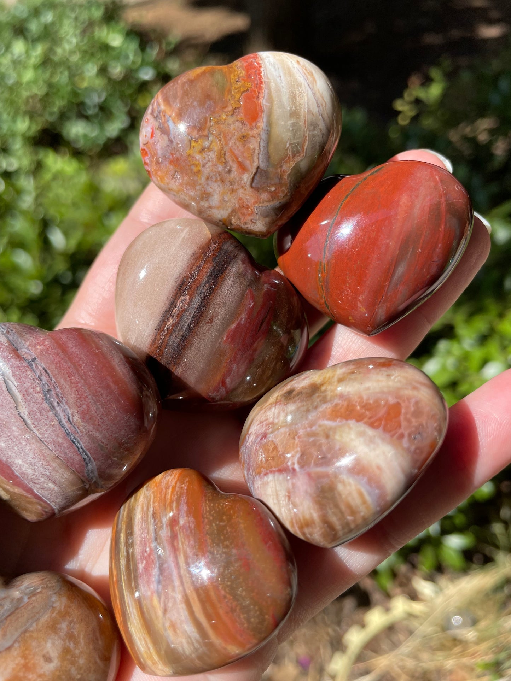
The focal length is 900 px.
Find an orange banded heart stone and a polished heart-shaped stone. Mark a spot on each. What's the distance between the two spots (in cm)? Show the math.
Orange banded heart stone: pixel (377, 242), depth ≈ 19.2 cm
Polished heart-shaped stone: pixel (197, 575), depth ≈ 18.0 cm
Offset across the image ≈ 7.7 cm
Depth offset = 19.2 - 18.0 = 1.2 cm
Distance = sqrt(offset across the image^2 + depth offset^2) = sqrt(7.7^2 + 1.2^2) = 7.8 cm
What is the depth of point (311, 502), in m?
0.18
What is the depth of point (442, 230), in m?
0.19
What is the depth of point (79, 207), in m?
0.28
